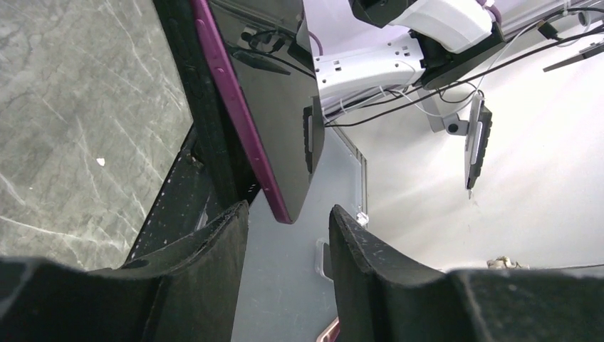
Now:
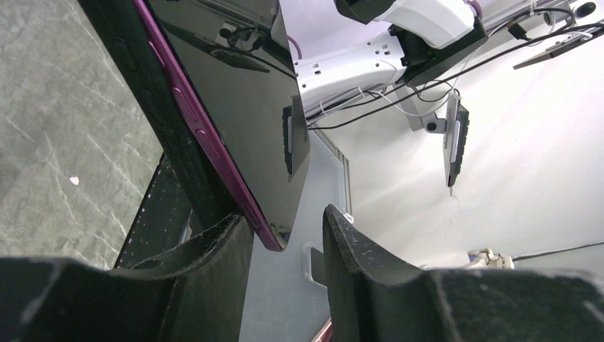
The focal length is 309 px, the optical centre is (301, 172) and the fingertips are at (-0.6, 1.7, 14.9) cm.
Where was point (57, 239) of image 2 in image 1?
[82, 214]
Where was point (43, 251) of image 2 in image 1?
[70, 225]
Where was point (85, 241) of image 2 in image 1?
[108, 219]
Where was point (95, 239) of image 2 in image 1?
[116, 218]
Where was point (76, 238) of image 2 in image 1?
[100, 215]
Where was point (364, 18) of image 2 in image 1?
[378, 22]
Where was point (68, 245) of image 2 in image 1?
[92, 221]
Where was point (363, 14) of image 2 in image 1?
[377, 18]
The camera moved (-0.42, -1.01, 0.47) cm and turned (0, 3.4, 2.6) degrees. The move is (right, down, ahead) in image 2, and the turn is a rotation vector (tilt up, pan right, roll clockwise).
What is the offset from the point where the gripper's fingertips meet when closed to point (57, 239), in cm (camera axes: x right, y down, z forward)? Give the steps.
Match in image 1: (82, 214)
Lens distortion: small
Without the rotation = (82, 214) rotated by (0, -3.4, -2.6) degrees = (55, 227)
Parallax in y = 227 - 239 = -12 px
Pixels from centre = 227 - 172 = 55 px
Depth = (focal length * move down - pixels from centre * move ahead) / parallax = (309 * (-1.01) - 55 * 0.47) / (-12) = (-312.09 - 25.85) / (-12) = -337.94 / (-12) = 28.2 cm
Right of the camera: about -22.6 cm
Down from the camera: about 6.1 cm
Offset = (right, down, depth) - fingertips = (-22.6, 6.1, 28.2) - (-0.6, 1.7, 14.9) = (-22.0, 4.4, 13.3) cm
Between the fingers? no
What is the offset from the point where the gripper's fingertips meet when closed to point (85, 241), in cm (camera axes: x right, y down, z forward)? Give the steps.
Match in image 1: (108, 219)
Lens distortion: small
Without the rotation = (108, 219) rotated by (0, -3.4, -2.6) degrees = (84, 230)
Parallax in y = 230 - 241 = -11 px
Pixels from centre = 230 - 172 = 58 px
Depth = (focal length * move down - pixels from centre * move ahead) / parallax = (309 * (-1.01) - 58 * 0.47) / (-11) = (-312.09 - 27.26) / (-11) = -339.35 / (-11) = 30.9 cm
Right of the camera: about -21.9 cm
Down from the camera: about 6.9 cm
Offset = (right, down, depth) - fingertips = (-21.9, 6.9, 30.9) - (-0.6, 1.7, 14.9) = (-21.3, 5.2, 16.0) cm
Between the fingers? no
